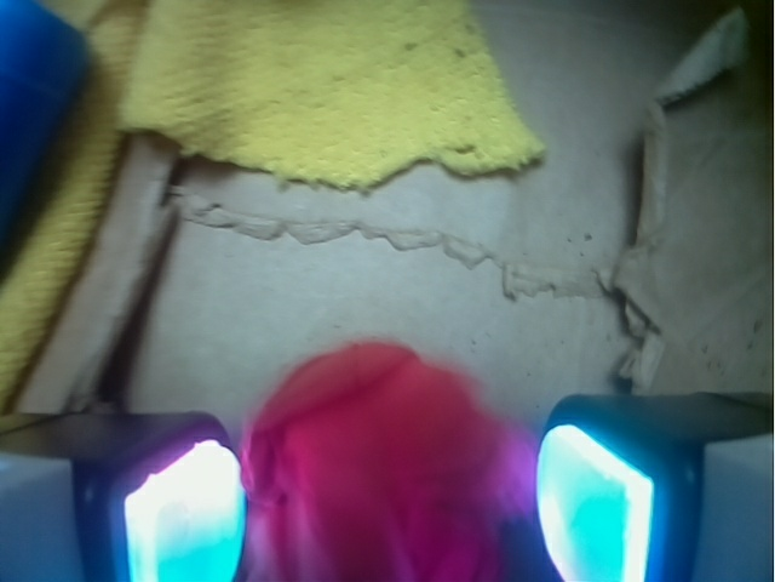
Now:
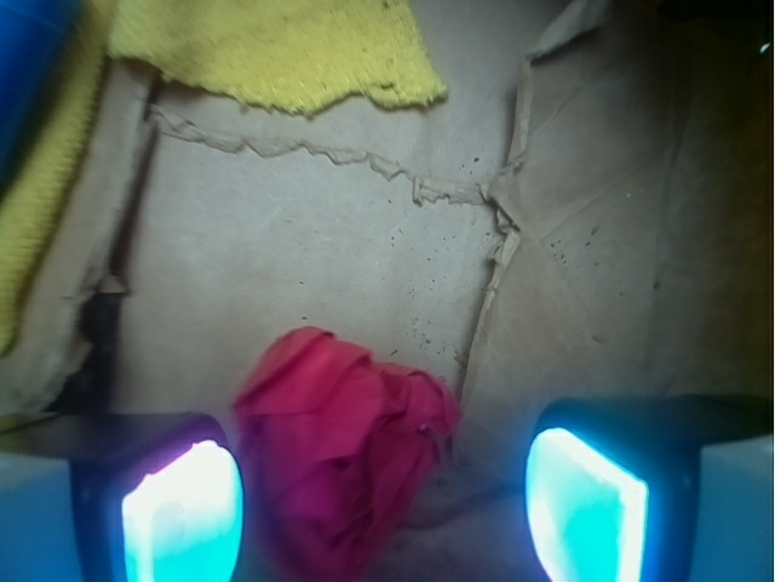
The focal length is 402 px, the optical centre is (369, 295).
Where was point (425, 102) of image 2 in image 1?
[517, 166]
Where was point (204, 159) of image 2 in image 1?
[231, 249]
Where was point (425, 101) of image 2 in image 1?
[517, 164]
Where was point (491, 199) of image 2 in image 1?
[616, 290]
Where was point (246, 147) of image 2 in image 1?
[284, 232]
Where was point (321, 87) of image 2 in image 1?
[379, 156]
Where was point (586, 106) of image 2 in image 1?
[730, 161]
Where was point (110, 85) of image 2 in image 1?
[127, 164]
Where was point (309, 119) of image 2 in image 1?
[364, 195]
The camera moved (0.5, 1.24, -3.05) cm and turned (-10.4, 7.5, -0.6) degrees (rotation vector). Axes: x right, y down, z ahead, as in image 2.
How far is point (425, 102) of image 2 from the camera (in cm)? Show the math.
Match in image 1: (517, 166)
Lens distortion: small
Corrected for the turn = (517, 166) rotated by (10.4, -7.5, 0.6) degrees = (470, 88)
Disparity in x = 470 - 425 = 45 px
Pixels from centre = 470 - 369 = 101 px
Depth = (focal length * move right - pixels from centre * move ahead) / disparity = (402 * 0.5 - 101 * (-3.05)) / 45 = (201 - (-308.05)) / 45 = 509.05 / 45 = 11.3 cm
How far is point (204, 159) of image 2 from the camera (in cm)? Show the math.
Match in image 1: (231, 249)
Lens distortion: small
Corrected for the turn = (231, 249) rotated by (10.4, -7.5, 0.6) degrees = (163, 166)
Disparity in x = 163 - 204 = -41 px
Pixels from centre = 163 - 369 = -206 px
Depth = (focal length * move right - pixels from centre * move ahead) / disparity = (402 * 0.5 - (-206) * (-3.05)) / (-41) = (201 - 628.3) / (-41) = -427.3 / (-41) = 10.4 cm
